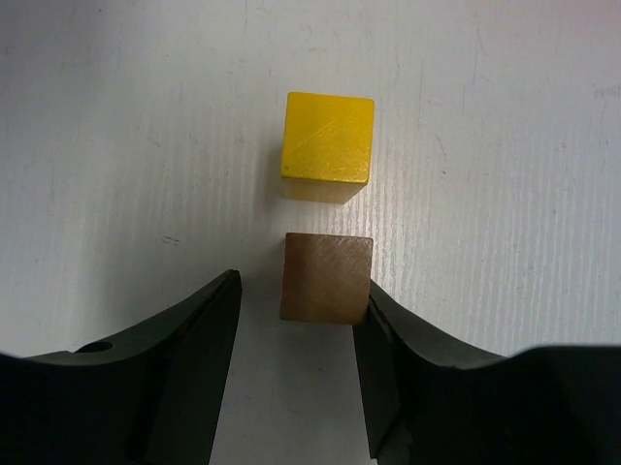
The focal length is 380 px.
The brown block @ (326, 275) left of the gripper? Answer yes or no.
no
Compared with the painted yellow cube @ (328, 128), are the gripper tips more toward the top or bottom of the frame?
bottom
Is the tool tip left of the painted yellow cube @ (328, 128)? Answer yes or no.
yes
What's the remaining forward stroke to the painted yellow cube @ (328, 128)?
0.008 m
